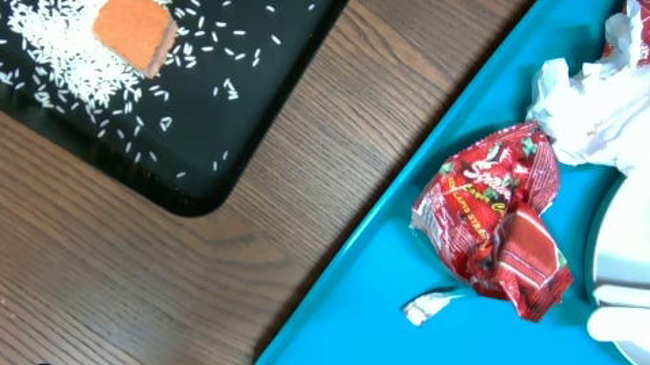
**the red wrapper at 482,202 broader than 5 cm
(yes/no)**
yes

**Checking: how far is the white plate at 630,263 from the black tray at 183,173?**
approximately 30.9 cm

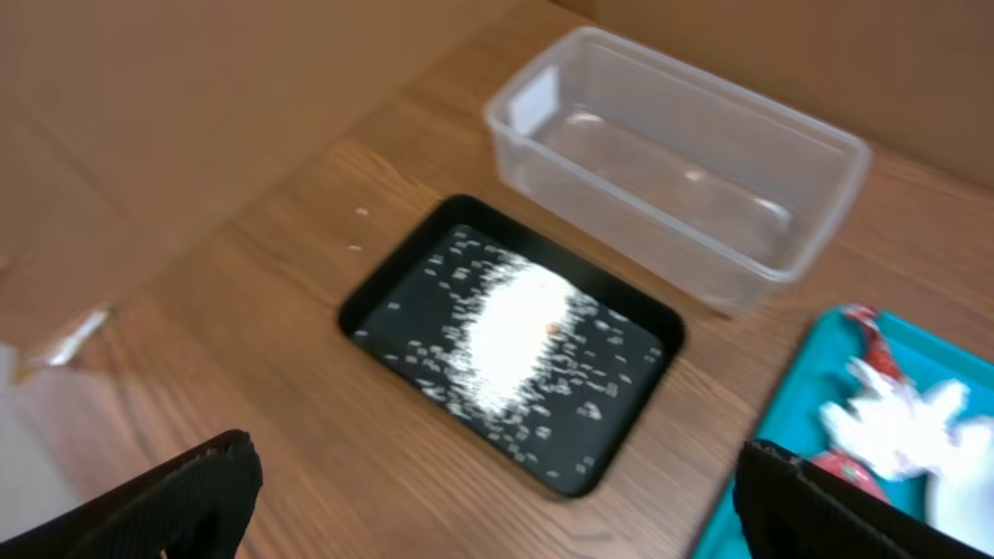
**the black tray at 567,458 broader than 12 cm
(yes/no)**
yes

**Checking: how far is the teal tray at 934,362 from the black tray at 567,458?**
approximately 33.7 cm

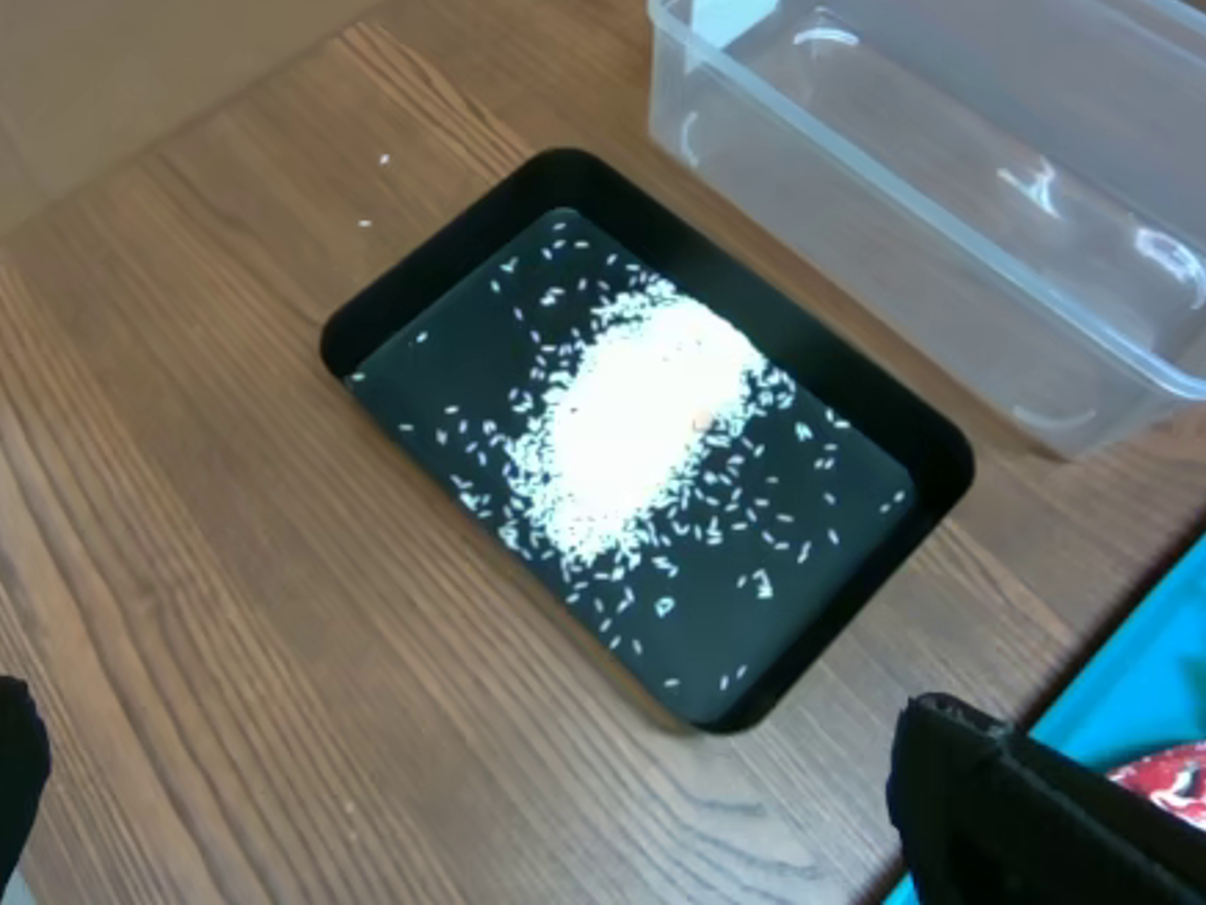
**Checking: how far is the teal tray at 1138,707 from the black tray at 727,630?**
approximately 17.3 cm

